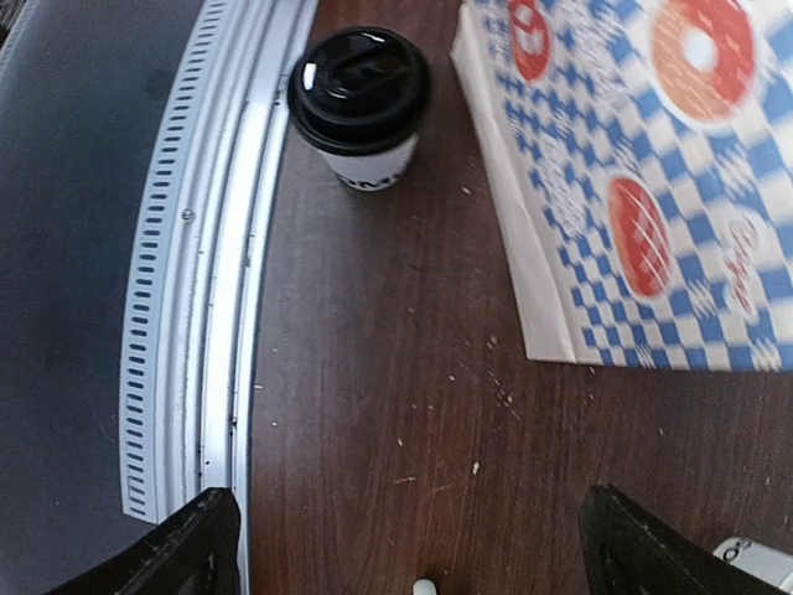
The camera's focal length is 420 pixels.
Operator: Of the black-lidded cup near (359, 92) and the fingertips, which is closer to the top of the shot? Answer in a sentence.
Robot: The black-lidded cup near (359, 92) is nearer the top of the shot than the fingertips.
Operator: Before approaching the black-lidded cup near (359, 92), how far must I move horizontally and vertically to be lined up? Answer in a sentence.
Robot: 26 millimetres left and 103 millimetres up should do it.
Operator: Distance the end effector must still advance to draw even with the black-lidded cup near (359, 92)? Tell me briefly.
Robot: Roughly 174 millimetres.
